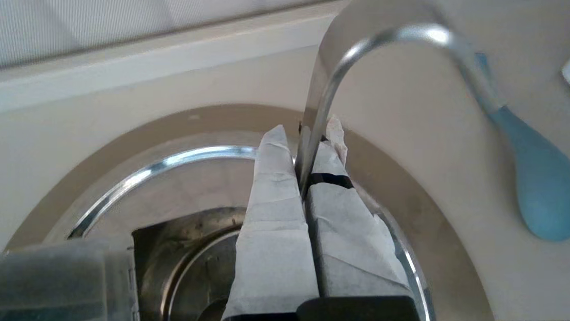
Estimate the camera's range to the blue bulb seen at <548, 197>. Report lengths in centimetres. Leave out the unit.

23.0

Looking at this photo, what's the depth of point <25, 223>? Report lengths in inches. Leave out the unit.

8.2

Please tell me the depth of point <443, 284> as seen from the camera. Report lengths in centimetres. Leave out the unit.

20.9

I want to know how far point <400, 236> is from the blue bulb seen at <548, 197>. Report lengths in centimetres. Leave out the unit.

10.7

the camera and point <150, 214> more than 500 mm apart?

no

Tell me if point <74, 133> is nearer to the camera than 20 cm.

no

